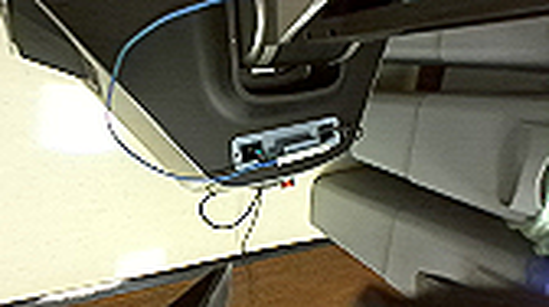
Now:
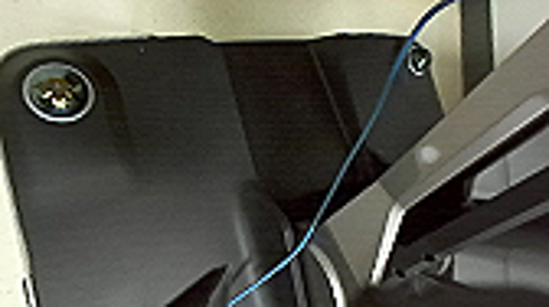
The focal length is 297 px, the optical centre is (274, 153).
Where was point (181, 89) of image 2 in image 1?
out of view
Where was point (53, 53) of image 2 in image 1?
out of view
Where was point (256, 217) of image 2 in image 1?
out of view
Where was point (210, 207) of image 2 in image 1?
out of view
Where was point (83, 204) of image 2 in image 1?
out of view
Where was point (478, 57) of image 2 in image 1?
out of view
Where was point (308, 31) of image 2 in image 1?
out of view
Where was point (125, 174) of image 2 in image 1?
out of view
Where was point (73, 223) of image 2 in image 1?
out of view
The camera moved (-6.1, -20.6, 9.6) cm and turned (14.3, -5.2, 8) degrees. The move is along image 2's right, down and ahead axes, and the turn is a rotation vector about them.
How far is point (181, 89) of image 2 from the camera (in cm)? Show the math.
Same point in image 1: out of view, so can't triangulate
Depth by eye ≈ 32.6 cm
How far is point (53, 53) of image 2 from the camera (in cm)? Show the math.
Same point in image 1: out of view, so can't triangulate
Depth by eye ≈ 27.5 cm
